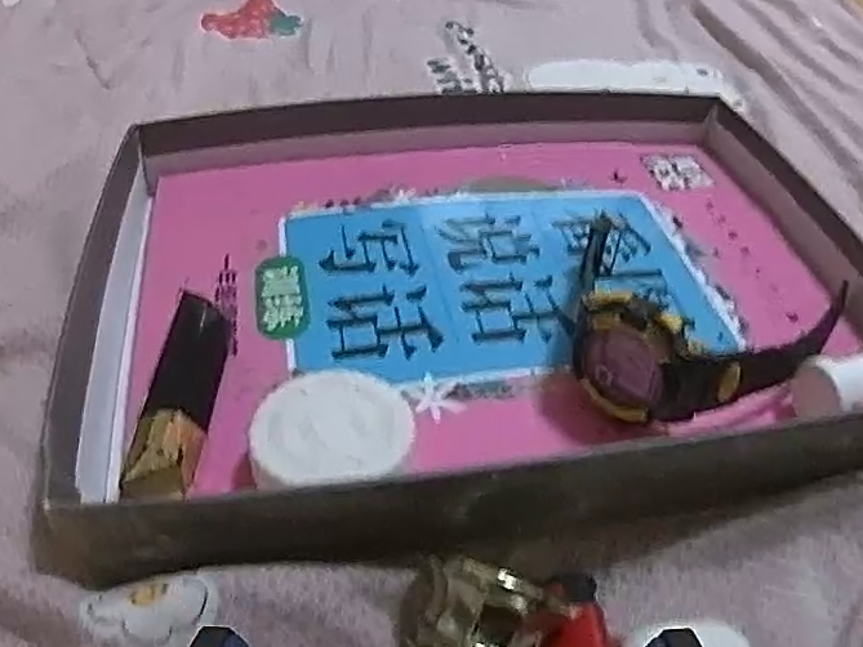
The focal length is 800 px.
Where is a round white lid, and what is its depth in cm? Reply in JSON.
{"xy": [333, 431], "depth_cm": 23.1}
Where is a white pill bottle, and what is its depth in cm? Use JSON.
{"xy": [862, 373], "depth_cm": 24.7}
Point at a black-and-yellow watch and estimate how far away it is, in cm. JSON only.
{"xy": [630, 364], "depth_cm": 24.6}
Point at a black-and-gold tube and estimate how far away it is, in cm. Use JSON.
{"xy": [177, 397], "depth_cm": 23.2}
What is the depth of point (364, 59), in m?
0.458
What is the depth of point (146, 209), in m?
0.341
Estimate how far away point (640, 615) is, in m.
0.232
